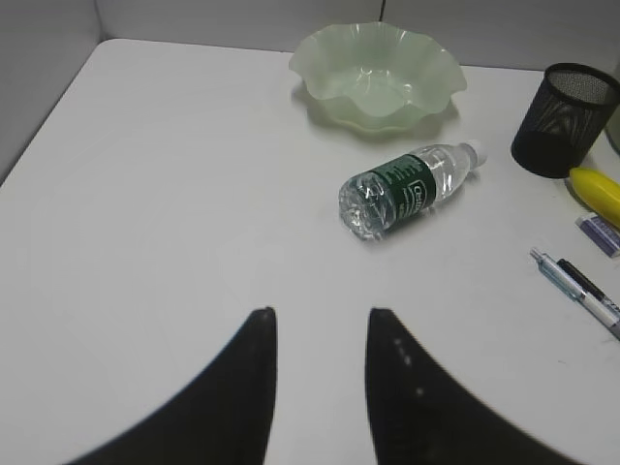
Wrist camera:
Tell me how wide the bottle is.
~2.2 inches
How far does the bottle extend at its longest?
~6.7 inches
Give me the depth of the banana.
~19.8 inches
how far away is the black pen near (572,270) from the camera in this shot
~17.7 inches
